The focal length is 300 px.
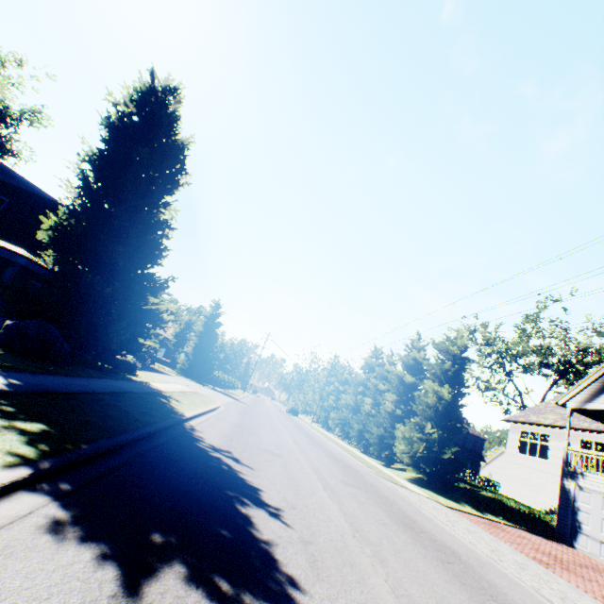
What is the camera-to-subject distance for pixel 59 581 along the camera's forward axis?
2.12 metres

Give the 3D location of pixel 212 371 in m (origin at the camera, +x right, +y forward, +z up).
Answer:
(-10.71, 36.25, -8.33)

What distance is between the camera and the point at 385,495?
1071 centimetres

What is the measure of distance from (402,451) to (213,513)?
767 inches

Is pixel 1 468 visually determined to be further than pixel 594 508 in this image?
No

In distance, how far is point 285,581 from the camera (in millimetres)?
3191

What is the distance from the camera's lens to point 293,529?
15.0ft

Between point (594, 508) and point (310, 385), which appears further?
point (310, 385)

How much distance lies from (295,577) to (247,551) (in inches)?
23.6

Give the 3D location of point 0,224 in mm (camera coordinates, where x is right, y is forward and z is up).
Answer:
(-16786, 16812, 4334)

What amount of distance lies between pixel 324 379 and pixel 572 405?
1737 inches

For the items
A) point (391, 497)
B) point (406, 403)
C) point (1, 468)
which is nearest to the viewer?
point (1, 468)

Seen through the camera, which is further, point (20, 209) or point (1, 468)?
point (20, 209)

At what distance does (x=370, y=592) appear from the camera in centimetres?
368

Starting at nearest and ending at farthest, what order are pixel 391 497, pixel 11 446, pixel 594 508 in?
pixel 11 446 < pixel 391 497 < pixel 594 508

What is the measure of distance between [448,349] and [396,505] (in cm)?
1404

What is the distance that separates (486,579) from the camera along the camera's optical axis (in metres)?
5.96

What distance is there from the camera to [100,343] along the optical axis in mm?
12102

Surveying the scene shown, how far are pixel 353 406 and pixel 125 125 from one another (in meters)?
33.1

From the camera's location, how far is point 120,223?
1302cm

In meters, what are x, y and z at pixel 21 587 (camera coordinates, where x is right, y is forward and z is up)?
(-1.82, 1.96, -1.85)

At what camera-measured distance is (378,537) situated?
586 cm

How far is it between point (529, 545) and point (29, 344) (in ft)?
65.2
